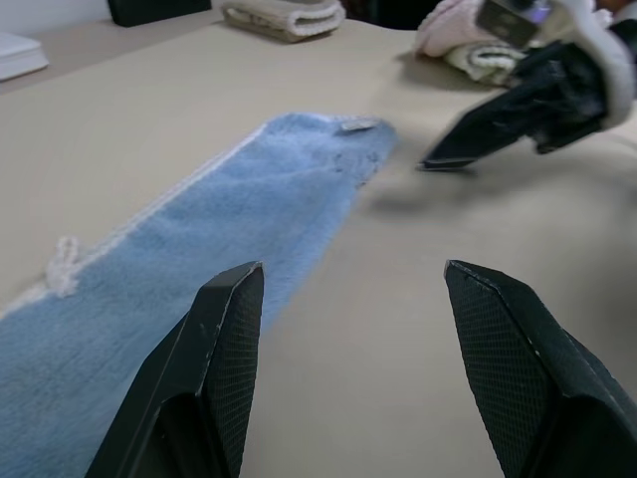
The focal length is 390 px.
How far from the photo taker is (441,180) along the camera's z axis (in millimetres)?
276

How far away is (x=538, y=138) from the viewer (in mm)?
253

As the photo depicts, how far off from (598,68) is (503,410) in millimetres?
239

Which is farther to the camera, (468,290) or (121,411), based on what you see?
(468,290)

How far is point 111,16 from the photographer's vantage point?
597mm

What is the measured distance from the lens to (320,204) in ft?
0.806

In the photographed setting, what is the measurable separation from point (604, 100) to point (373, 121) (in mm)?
160

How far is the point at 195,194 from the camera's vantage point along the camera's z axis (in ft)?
0.817

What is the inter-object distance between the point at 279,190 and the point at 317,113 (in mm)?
138

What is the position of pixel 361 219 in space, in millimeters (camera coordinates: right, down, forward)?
(27, -13, 244)

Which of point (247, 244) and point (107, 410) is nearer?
point (107, 410)

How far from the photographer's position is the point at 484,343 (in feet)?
0.267

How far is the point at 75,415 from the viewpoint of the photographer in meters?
0.142

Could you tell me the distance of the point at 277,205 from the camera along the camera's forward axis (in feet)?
0.781

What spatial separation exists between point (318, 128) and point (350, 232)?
11.9 cm

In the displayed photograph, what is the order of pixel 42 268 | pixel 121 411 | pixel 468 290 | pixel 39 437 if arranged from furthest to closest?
pixel 42 268 → pixel 39 437 → pixel 468 290 → pixel 121 411

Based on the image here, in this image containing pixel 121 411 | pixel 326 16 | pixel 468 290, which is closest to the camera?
pixel 121 411

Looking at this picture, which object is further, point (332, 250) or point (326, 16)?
point (326, 16)

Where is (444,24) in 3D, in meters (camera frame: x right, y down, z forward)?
(0.132, -0.229, 0.410)

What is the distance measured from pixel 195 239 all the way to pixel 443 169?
18.0cm

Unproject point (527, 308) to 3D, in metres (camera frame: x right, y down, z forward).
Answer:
(0.038, 0.012, 0.072)

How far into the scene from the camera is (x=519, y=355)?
0.067 metres

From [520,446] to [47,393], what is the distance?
16.2cm
